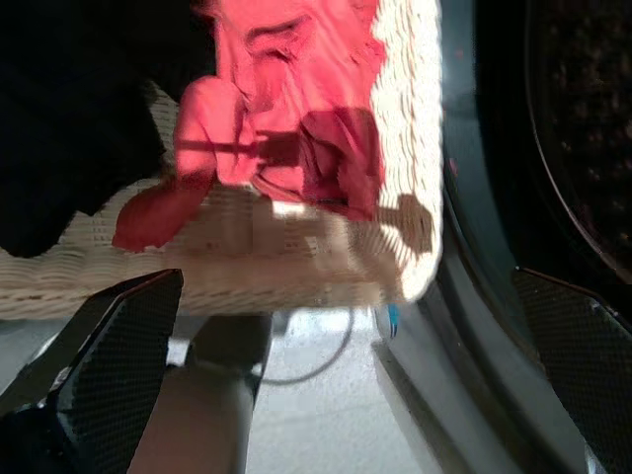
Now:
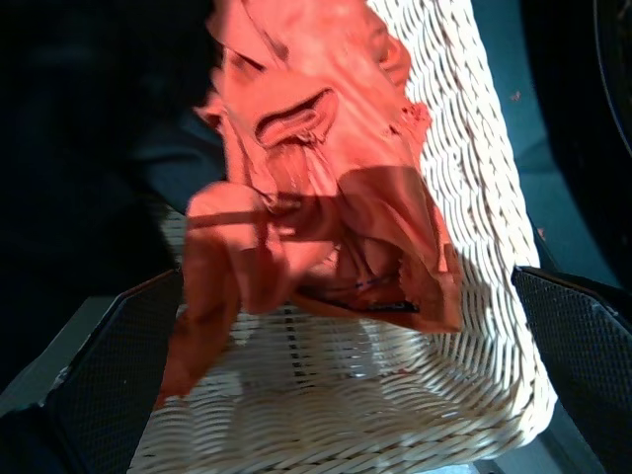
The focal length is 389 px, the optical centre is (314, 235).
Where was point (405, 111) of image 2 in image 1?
[367, 45]
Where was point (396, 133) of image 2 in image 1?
[355, 63]
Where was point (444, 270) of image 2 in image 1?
[372, 173]
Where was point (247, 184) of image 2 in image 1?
[232, 81]
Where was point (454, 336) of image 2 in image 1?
[373, 229]
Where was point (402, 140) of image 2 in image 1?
[359, 69]
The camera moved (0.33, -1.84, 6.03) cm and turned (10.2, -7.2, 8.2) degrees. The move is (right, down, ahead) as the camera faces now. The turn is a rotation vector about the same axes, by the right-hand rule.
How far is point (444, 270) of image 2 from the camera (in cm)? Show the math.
Match in image 1: (372, 173)
Lens distortion: small
Without the rotation = (372, 173) rotated by (-10.2, 7.2, -8.2) degrees = (417, 231)
Parallax in y = 231 - 270 = -39 px
Pixels from centre = 231 - 235 = -4 px
Depth = (focal length * move down - pixels from centre * move ahead) / parallax = (389 * (-1.84) - (-4) * 6.03) / (-39) = (-715.76 - (-24.12)) / (-39) = -691.64 / (-39) = 17.7 cm
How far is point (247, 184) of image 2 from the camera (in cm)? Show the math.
Match in image 1: (232, 81)
Lens distortion: small
Without the rotation = (232, 81) rotated by (-10.2, 7.2, -8.2) degrees = (270, 167)
Parallax in x = 270 - 247 = 23 px
Pixels from centre = 270 - 314 = -44 px
Depth = (focal length * move right - pixels from centre * move ahead) / parallax = (389 * 0.33 - (-44) * 6.03) / 23 = (128.37 - (-265.32)) / 23 = 393.69 / 23 = 17.1 cm
